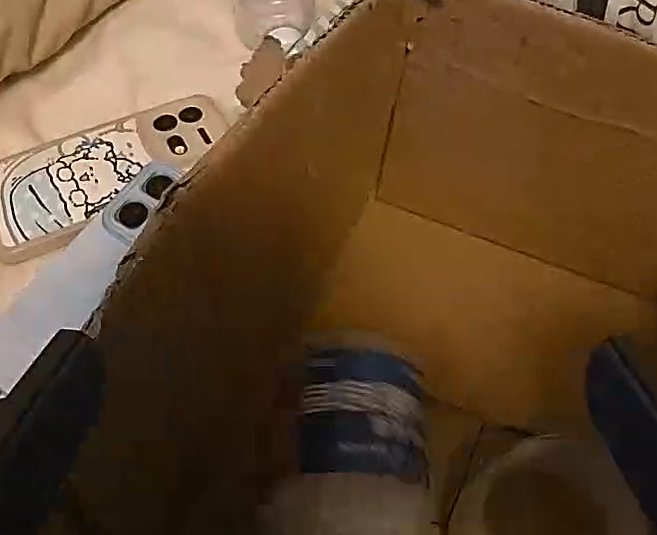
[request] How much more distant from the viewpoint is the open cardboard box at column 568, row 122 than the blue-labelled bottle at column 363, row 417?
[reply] 1.8 in
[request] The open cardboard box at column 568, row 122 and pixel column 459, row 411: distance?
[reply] 5.5 in
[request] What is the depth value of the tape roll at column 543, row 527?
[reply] 9.2 in
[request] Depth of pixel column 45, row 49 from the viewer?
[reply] 15.5 in
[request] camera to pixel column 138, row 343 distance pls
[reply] 5.9 in
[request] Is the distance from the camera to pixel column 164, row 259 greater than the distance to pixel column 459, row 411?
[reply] nope
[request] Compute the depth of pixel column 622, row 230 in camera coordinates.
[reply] 11.2 in
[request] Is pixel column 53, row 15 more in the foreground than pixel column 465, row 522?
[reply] nope
